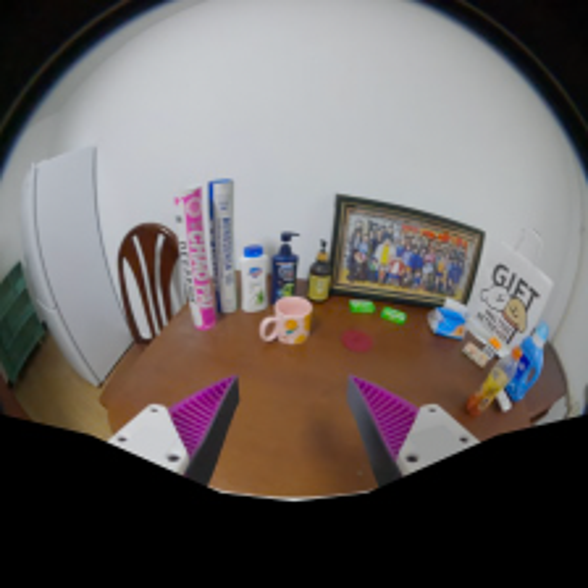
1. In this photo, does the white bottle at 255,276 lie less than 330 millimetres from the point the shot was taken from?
no
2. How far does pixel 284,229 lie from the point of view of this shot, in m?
approximately 0.85 metres
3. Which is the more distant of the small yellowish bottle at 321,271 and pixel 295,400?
the small yellowish bottle at 321,271
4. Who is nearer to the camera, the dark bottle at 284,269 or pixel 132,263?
the dark bottle at 284,269
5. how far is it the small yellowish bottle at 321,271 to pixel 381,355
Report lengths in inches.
approximately 13 inches
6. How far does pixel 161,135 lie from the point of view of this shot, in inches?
approximately 27 inches
